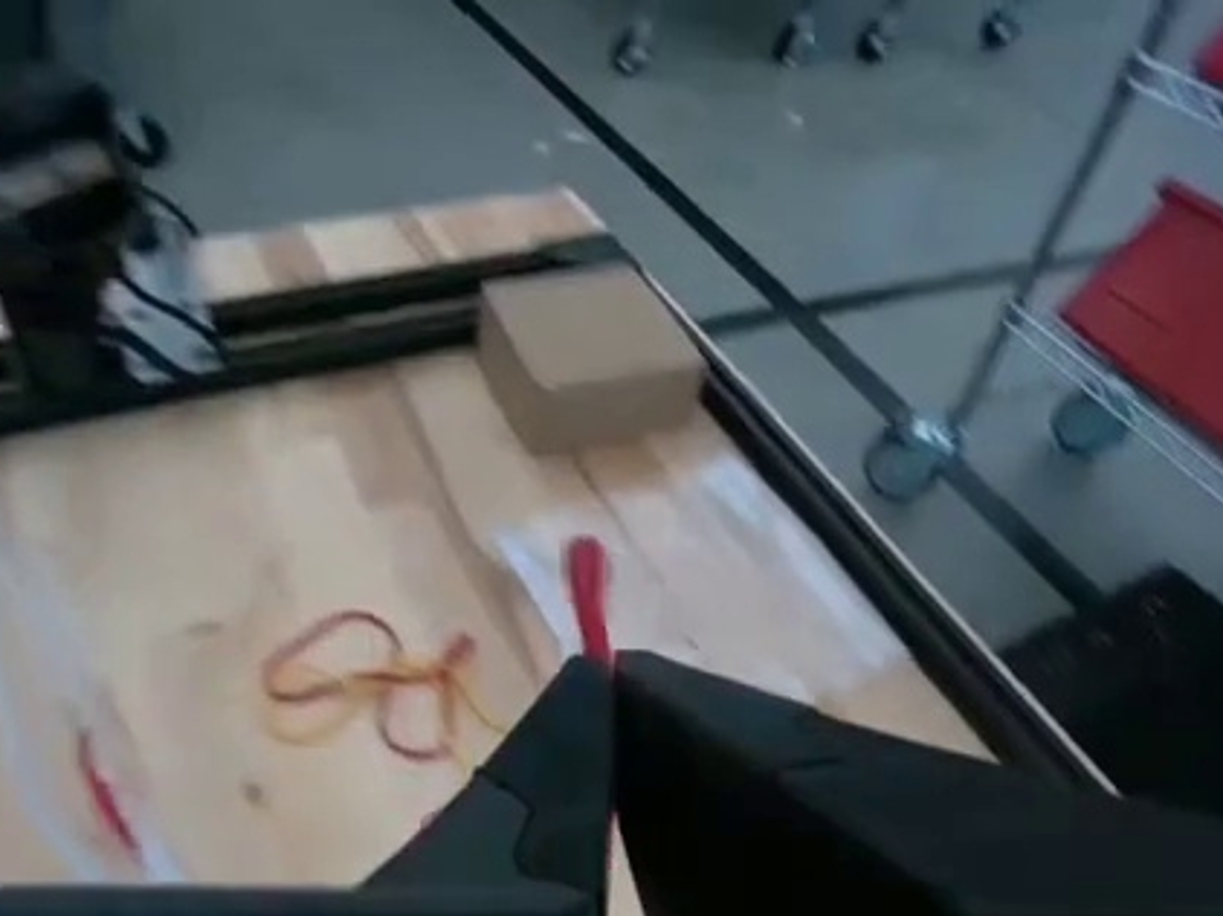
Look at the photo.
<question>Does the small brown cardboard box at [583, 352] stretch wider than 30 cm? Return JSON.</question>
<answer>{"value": false}</answer>
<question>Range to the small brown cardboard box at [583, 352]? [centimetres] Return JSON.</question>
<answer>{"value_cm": 54.7}</answer>
